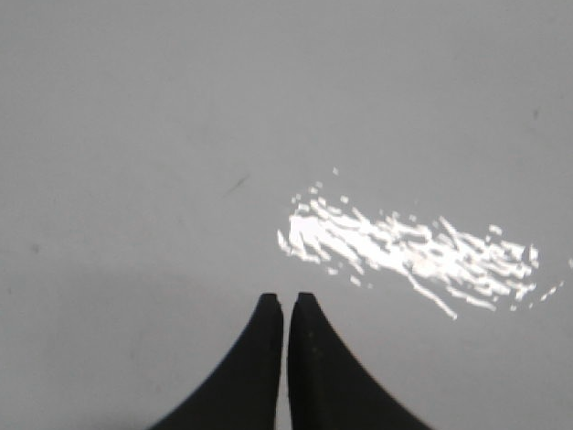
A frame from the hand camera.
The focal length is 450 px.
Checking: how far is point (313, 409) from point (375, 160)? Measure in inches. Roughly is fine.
7 inches

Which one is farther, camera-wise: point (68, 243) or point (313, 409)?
point (68, 243)

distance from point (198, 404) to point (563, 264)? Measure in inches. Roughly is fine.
8 inches

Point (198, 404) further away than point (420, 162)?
nope

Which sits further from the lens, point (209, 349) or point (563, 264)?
point (563, 264)

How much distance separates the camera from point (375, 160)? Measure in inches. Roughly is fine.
9 inches

